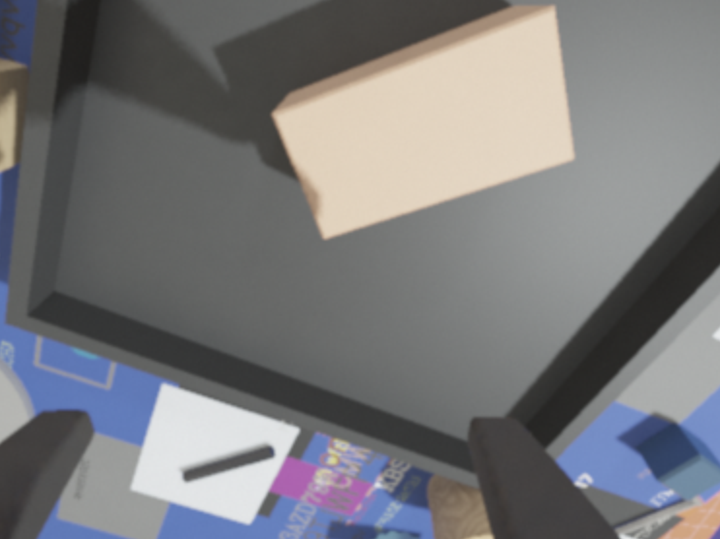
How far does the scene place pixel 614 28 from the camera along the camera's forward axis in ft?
0.435

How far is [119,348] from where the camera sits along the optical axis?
162 mm

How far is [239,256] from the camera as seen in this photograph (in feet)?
0.538

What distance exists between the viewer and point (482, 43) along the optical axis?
0.345ft

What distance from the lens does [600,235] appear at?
159 mm

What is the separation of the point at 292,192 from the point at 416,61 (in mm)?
61

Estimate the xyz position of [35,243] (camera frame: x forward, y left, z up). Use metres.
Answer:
(0.144, 0.098, 0.008)

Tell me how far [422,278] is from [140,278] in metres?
0.098

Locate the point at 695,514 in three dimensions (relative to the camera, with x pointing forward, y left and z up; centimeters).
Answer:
(22.8, -15.4, -11.4)

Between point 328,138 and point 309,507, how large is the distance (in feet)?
0.605

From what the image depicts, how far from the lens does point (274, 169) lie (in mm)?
150

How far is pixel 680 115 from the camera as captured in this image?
0.468ft

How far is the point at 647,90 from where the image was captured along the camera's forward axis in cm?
14.0

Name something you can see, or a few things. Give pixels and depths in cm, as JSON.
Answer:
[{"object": "tray", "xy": [447, 291], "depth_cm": 16.9}, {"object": "cylinder", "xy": [462, 538], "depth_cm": 18.2}, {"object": "box", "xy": [431, 121], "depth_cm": 11.2}, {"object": "hex key", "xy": [656, 516], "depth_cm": 22.2}, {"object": "block", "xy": [682, 462], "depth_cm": 18.7}]
